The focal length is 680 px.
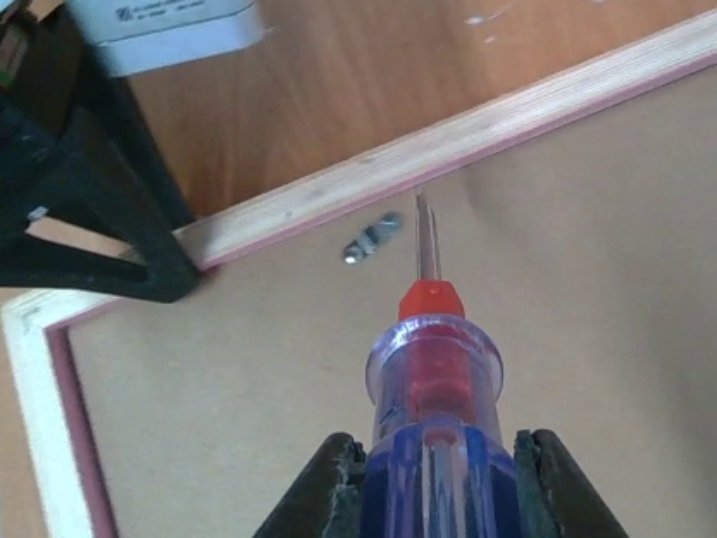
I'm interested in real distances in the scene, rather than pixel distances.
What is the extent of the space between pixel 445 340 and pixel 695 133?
0.161m

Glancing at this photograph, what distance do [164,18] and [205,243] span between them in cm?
10.3

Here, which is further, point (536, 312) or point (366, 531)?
point (536, 312)

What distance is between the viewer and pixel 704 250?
218mm

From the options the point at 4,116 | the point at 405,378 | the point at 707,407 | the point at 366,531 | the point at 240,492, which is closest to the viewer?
the point at 366,531

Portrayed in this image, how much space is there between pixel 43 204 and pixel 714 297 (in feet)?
0.677

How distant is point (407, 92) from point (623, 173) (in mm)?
85

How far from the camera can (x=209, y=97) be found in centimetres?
26.9

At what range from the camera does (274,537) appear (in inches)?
2.59

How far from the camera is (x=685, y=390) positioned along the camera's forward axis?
21.3 cm

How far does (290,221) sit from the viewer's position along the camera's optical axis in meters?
0.251

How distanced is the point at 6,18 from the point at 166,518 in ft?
0.550

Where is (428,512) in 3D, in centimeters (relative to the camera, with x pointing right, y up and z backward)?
(0.9, -3.0, -8.3)

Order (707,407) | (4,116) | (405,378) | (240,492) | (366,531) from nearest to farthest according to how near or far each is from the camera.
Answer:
(366,531), (405,378), (4,116), (707,407), (240,492)

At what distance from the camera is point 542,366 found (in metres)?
0.225

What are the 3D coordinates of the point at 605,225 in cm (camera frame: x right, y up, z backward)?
(8.6, 1.5, -22.7)

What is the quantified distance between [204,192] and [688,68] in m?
0.185

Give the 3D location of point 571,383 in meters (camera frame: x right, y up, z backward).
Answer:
(0.071, -0.038, -0.221)

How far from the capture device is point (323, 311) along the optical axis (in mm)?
245

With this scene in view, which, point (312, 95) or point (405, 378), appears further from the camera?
point (312, 95)

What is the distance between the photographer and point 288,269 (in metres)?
0.250

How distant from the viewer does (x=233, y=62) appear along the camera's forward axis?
0.269 meters
